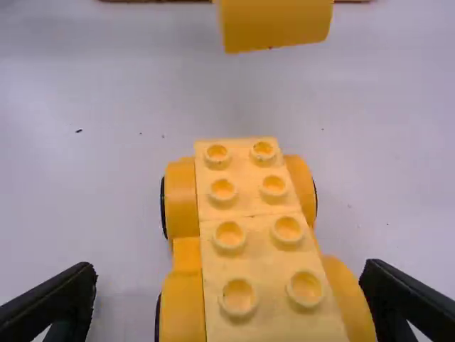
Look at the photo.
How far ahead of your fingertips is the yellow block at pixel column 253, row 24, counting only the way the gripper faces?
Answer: 1.9 cm ahead.
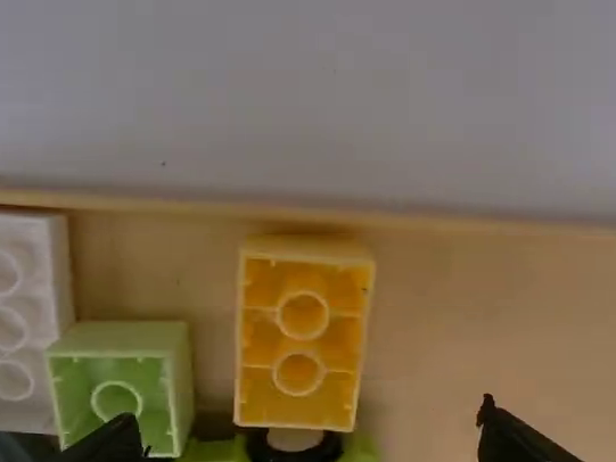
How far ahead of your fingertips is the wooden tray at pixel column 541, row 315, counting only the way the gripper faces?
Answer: 4.7 cm ahead.
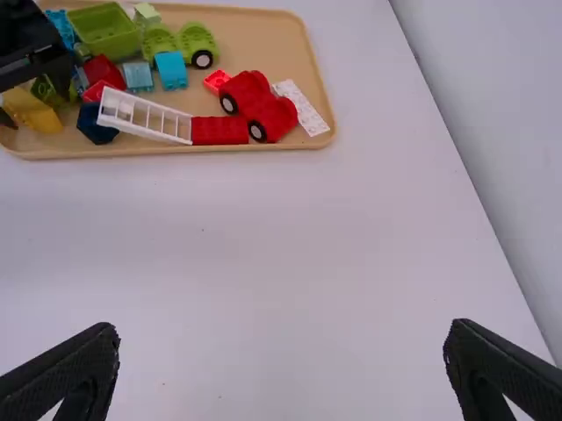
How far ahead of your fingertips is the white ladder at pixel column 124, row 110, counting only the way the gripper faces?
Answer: 31.1 cm ahead.
